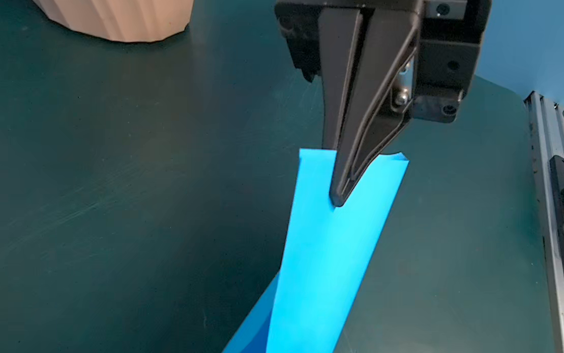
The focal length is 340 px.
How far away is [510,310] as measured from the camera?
255mm

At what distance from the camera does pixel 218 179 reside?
281 millimetres

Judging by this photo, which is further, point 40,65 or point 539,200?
point 539,200

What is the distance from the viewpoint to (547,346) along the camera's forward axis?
0.241m

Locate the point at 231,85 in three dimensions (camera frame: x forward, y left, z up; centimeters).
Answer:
(36.0, 4.9, 8.5)

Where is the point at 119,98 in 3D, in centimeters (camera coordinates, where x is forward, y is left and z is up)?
(31.6, 13.5, 6.1)

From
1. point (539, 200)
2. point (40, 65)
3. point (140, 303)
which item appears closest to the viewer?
point (140, 303)

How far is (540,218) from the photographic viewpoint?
336 millimetres

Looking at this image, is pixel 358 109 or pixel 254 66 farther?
pixel 254 66

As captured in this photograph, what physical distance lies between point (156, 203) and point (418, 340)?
0.206 meters

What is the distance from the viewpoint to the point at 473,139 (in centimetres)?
40.6

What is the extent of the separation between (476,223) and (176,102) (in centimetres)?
30.3

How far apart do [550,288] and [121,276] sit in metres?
0.351

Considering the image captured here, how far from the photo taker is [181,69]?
1.179ft

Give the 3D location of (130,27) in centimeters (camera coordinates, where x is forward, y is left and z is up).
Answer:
(35.7, 14.1, 13.3)

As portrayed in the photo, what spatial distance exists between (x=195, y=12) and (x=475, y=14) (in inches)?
14.30

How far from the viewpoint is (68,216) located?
0.239m

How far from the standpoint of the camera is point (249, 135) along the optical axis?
32.0cm

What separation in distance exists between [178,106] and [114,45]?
9.8 cm

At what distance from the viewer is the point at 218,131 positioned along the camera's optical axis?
31.5cm

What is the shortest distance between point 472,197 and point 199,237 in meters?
0.270

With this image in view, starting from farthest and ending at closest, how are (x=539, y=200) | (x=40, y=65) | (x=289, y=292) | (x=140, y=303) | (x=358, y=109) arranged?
(x=539, y=200)
(x=40, y=65)
(x=140, y=303)
(x=358, y=109)
(x=289, y=292)
